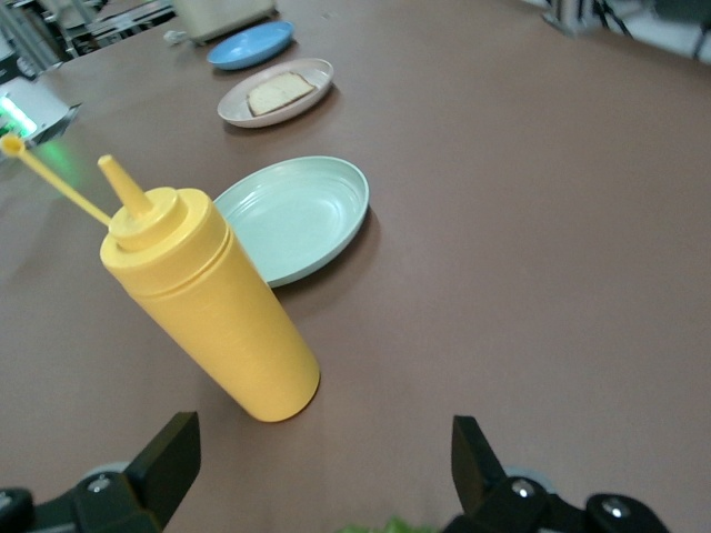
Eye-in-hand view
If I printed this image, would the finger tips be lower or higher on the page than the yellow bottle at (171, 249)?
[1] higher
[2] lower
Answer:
2
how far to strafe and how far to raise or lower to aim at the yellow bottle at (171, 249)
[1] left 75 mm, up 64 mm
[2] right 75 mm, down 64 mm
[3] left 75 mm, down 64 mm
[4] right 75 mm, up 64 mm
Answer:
1
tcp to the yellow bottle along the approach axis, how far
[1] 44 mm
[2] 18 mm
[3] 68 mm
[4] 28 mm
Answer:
1
